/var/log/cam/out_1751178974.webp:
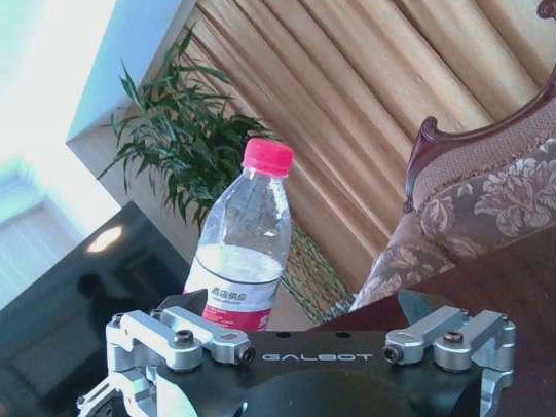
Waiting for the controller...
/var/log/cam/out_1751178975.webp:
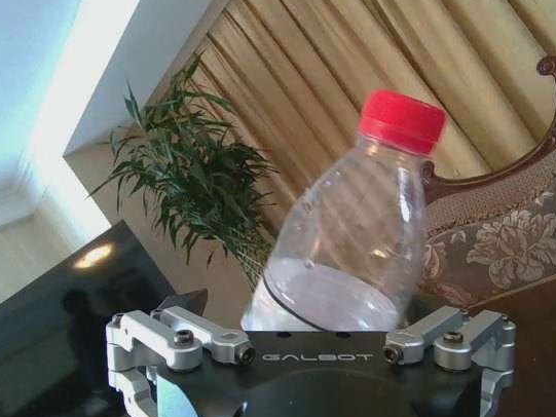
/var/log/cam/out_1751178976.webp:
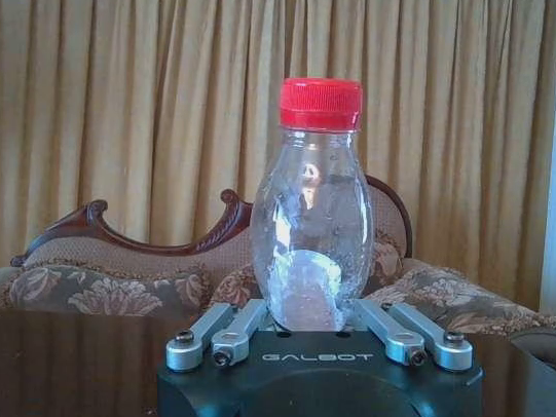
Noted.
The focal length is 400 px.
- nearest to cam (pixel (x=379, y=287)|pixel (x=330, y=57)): Pixel (x=379, y=287)
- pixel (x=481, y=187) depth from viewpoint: 229 cm
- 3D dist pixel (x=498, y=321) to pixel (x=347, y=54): 178 cm
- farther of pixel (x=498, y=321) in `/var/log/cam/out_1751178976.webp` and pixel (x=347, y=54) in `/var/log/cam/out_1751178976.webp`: Pixel (x=347, y=54) in `/var/log/cam/out_1751178976.webp`
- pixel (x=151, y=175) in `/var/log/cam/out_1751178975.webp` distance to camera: 224 cm
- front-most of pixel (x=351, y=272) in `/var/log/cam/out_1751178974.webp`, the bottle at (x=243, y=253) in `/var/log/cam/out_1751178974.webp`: The bottle at (x=243, y=253) in `/var/log/cam/out_1751178974.webp`
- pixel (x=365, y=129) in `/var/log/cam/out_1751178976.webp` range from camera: 227 cm
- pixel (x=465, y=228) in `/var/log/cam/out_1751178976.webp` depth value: 231 cm
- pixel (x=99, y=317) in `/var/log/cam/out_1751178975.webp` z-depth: 233 cm
